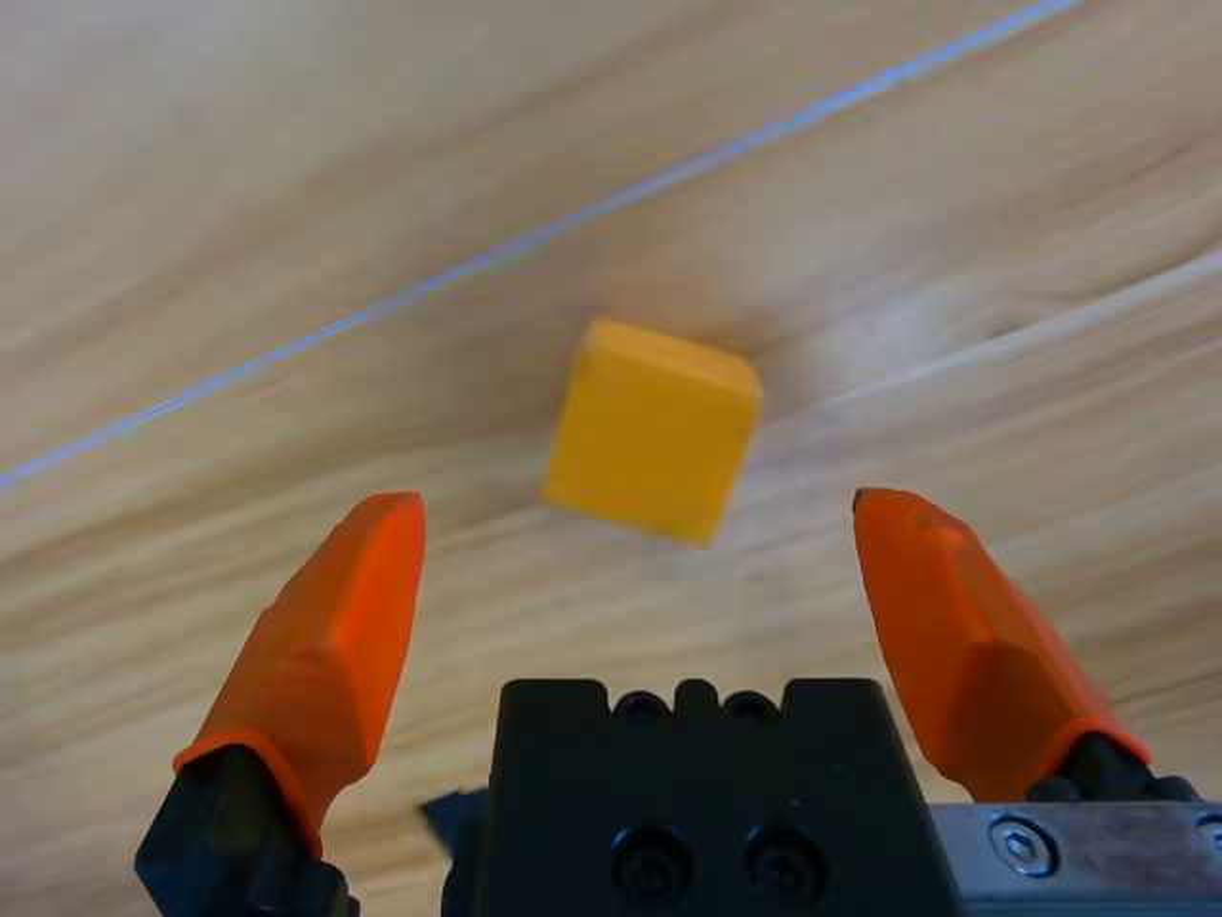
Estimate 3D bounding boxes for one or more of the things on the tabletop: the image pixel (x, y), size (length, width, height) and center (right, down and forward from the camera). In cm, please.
yellow cube: [653, 432]; [4.0, 3.9, 4.0]; [1.0, -1.0, 18.2] cm

